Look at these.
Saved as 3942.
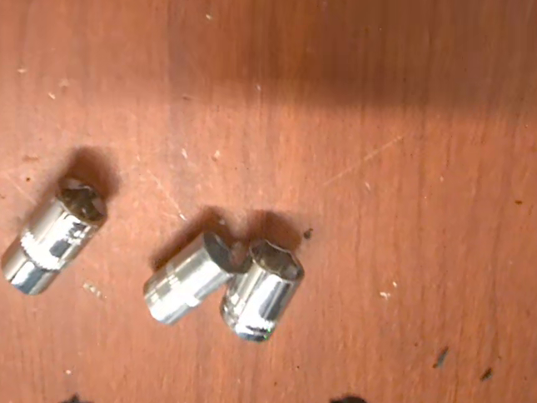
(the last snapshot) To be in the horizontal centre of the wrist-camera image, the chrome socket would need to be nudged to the right.
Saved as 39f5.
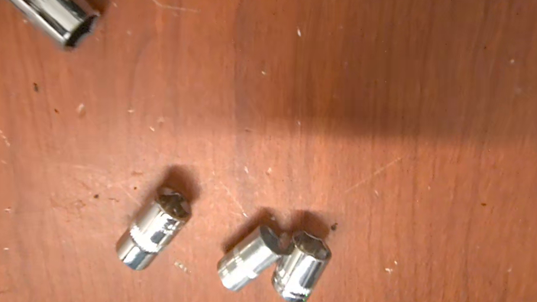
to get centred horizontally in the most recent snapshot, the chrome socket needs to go right.
